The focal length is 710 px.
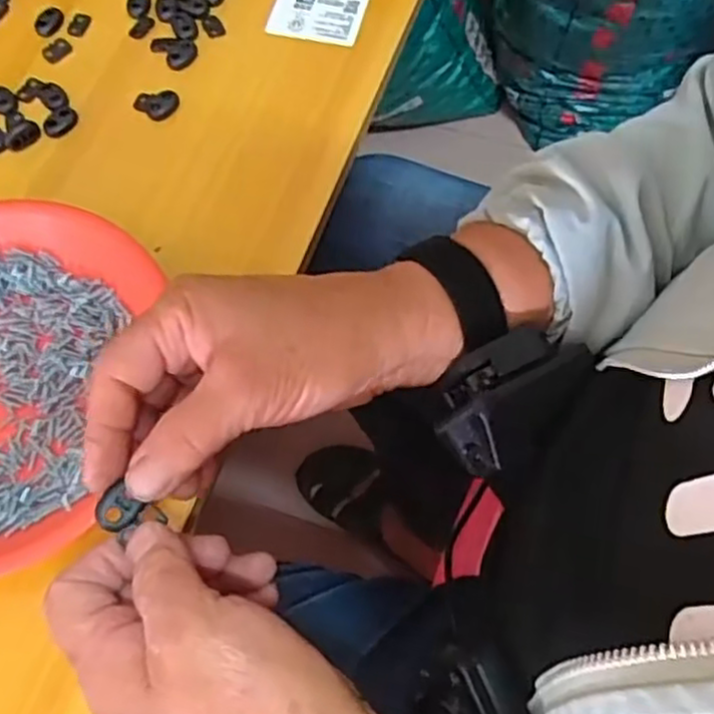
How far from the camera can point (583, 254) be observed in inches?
11.23

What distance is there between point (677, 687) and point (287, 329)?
16.0 cm

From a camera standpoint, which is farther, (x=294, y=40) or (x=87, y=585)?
(x=294, y=40)

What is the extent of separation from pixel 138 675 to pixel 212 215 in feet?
0.879

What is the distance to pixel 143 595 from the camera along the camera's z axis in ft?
0.782

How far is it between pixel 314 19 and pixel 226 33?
2.28 inches

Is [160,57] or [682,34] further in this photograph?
[682,34]

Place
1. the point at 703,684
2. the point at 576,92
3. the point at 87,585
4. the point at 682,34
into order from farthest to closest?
the point at 576,92 → the point at 682,34 → the point at 87,585 → the point at 703,684

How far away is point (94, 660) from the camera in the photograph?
230 mm

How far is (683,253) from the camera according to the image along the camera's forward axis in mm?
306

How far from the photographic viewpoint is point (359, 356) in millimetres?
262

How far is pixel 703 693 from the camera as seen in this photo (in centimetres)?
16.6

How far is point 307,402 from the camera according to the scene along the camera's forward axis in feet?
0.858

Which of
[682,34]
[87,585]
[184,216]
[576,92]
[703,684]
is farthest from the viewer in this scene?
[576,92]

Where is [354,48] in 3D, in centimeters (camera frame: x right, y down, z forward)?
(-0.2, -19.7, 45.5)

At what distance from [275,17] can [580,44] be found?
53.8cm

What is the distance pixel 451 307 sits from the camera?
276mm

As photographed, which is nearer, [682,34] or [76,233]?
[76,233]

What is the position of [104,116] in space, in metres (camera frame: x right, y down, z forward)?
(-0.154, -0.146, 0.435)

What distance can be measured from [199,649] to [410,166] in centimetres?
34.9

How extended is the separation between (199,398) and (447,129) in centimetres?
87.1

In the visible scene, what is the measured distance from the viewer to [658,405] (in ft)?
0.719

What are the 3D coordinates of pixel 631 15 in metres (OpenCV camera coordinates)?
(0.309, -0.385, 0.805)
